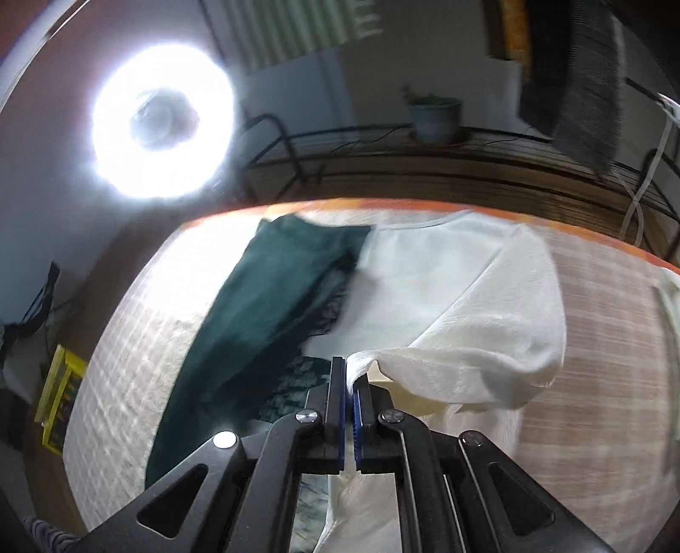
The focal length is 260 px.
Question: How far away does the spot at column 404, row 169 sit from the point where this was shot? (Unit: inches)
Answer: 37.6 in

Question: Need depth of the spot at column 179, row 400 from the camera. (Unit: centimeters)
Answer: 20.5 cm

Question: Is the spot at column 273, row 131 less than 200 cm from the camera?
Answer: yes

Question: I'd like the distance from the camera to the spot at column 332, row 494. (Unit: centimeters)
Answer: 13.5 cm

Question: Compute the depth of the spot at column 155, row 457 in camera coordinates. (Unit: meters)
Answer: 0.166 m

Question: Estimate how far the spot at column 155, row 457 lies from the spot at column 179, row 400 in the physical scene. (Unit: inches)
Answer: 2.8 in

